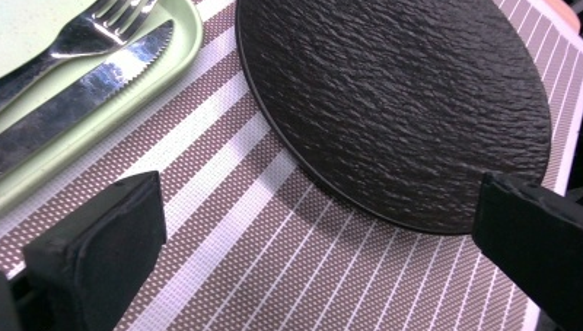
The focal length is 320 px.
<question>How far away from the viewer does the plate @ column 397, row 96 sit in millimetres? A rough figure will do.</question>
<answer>The camera depth at the plate @ column 397, row 96 is 190 mm.</answer>
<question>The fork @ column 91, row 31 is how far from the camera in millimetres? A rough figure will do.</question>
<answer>The camera sees the fork @ column 91, row 31 at a depth of 146 mm.</answer>
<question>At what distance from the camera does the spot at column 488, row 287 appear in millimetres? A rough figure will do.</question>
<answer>From the look of it, the spot at column 488, row 287 is 176 mm from the camera.</answer>
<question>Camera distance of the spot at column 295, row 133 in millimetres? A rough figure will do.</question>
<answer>The depth of the spot at column 295, row 133 is 143 mm.</answer>
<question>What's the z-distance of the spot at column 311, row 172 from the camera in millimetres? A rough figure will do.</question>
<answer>The distance between the lens and the spot at column 311, row 172 is 139 mm.</answer>
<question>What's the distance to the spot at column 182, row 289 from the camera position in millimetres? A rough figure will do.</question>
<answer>The depth of the spot at column 182, row 289 is 127 mm.</answer>
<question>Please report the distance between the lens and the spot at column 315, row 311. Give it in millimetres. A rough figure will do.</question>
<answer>The spot at column 315, row 311 has a depth from the camera of 141 mm.</answer>
